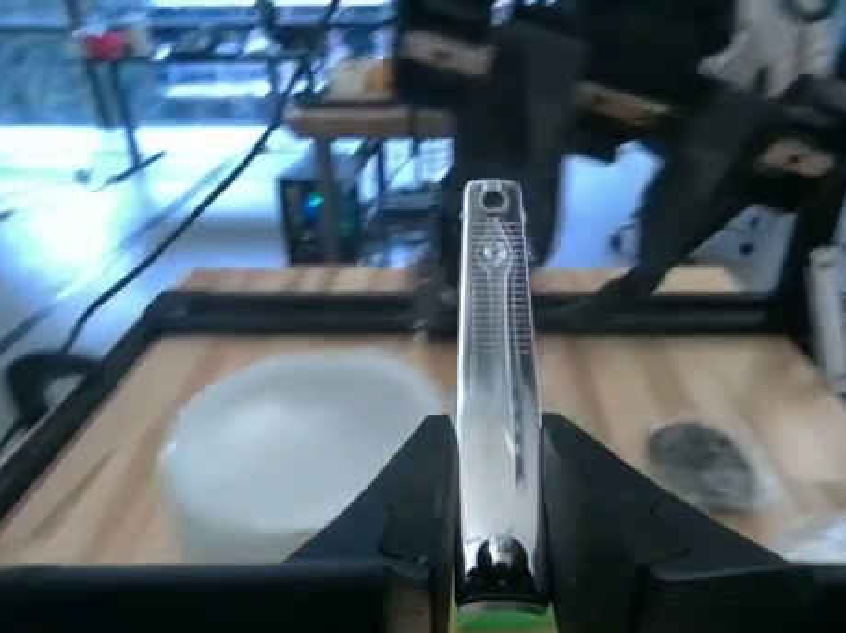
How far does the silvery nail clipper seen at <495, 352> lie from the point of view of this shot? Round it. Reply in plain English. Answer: From the viewpoint of this photo, the silvery nail clipper seen at <495, 352> is 11 centimetres away.
